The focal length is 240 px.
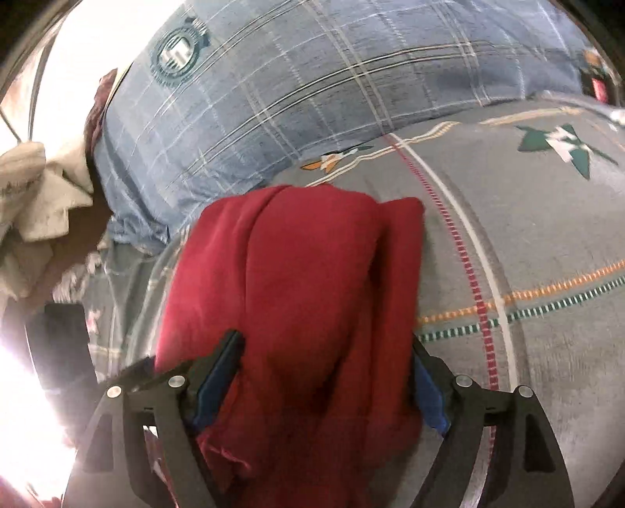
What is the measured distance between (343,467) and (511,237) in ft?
0.51

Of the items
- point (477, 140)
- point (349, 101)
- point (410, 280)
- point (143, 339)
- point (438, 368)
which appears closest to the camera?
point (438, 368)

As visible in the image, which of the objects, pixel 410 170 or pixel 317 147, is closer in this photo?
pixel 410 170

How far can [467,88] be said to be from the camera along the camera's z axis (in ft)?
0.66

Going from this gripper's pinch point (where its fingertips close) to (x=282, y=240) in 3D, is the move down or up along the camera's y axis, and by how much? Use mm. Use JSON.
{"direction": "up", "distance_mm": 49}

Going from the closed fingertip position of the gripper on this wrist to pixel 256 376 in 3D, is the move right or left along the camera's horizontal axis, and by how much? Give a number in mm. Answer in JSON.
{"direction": "left", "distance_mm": 26}

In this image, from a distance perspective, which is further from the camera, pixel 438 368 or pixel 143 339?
pixel 143 339

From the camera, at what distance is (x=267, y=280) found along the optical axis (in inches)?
4.55

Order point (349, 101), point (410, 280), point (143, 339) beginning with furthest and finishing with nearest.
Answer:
point (143, 339) → point (349, 101) → point (410, 280)

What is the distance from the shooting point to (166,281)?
1.264 feet

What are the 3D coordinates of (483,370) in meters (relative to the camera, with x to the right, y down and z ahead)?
(0.082, 0.052, 0.087)

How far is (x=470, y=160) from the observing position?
0.519ft

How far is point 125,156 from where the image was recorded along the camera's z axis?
0.41 m

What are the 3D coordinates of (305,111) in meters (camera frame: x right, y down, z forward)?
(-0.012, -0.219, 0.293)

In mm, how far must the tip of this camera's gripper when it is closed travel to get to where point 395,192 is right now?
134

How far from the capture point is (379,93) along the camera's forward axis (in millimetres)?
250

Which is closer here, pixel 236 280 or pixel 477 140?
pixel 236 280

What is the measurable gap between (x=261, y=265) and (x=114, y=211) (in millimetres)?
699

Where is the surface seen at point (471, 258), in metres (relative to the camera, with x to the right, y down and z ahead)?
(0.094, -0.003, 0.121)

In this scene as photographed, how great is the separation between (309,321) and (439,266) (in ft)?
0.29

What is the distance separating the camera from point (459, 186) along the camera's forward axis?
0.15 m

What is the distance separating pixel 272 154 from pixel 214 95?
0.503 feet

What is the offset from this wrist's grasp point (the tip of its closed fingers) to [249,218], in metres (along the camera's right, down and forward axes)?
(-0.040, -0.065, 0.012)

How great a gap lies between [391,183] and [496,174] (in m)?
0.10

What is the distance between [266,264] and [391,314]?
0.217 feet

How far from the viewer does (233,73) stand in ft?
0.89

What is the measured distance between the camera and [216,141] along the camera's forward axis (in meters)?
0.35
